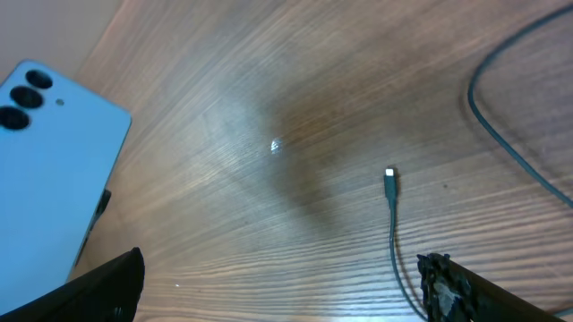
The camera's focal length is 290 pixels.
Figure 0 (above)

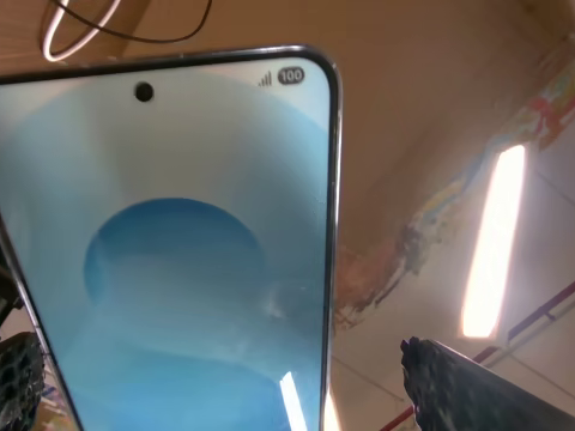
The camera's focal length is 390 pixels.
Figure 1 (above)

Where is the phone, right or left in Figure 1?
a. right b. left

b

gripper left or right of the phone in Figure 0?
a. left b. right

b

